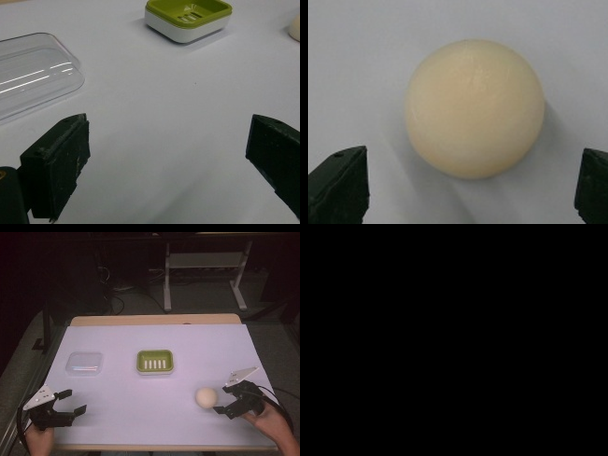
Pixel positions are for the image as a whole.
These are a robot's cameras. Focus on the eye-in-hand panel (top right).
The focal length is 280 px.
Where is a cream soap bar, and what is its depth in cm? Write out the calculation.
Position in the image: (475, 108)
Edge pixels: (405, 109), (544, 109)
Apparent size = 544 - 405 = 139 px
Actual size ≈ 6.4 cm
Distance from the camera = focal length * actual size / apparent size = 280 * 6.4 / 139 = 12.9 cm
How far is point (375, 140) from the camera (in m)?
0.158
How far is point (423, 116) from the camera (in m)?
0.128
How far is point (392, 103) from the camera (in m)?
0.164
